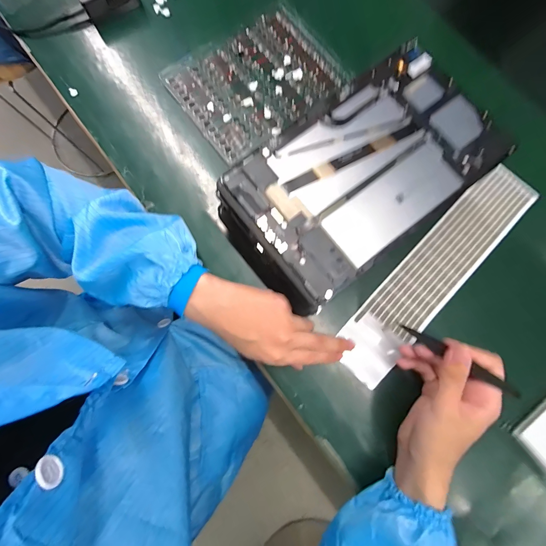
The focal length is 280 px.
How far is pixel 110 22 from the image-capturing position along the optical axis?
402 mm

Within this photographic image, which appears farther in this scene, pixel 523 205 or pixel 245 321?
pixel 523 205

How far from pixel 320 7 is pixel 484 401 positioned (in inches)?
27.25

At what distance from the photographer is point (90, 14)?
1.278 ft

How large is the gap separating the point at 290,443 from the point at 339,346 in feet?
2.935

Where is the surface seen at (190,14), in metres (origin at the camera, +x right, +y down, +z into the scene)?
(-0.127, -0.397, 0.434)

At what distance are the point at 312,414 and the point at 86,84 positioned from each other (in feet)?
1.730

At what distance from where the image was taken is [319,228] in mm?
247

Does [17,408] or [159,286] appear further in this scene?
[159,286]

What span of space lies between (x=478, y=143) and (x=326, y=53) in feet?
0.835

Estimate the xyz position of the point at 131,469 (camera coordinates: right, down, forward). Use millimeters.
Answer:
(-117, 163, 229)

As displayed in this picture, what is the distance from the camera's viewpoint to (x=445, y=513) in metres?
0.244

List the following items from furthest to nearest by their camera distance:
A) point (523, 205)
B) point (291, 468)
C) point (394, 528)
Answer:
point (291, 468) > point (523, 205) > point (394, 528)

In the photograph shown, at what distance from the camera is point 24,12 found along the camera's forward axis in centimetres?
40.7

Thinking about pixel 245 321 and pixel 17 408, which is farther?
pixel 245 321

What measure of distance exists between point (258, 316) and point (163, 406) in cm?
14.1

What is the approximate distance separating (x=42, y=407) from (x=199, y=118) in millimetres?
359

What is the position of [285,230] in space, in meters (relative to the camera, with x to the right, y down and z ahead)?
(0.011, -0.037, 0.248)

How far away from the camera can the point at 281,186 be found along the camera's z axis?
0.260 m

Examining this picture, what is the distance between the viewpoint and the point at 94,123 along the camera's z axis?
387mm

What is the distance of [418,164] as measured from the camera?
0.263 m

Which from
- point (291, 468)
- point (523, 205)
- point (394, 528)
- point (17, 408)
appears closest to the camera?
point (17, 408)

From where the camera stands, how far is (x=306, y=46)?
399 mm
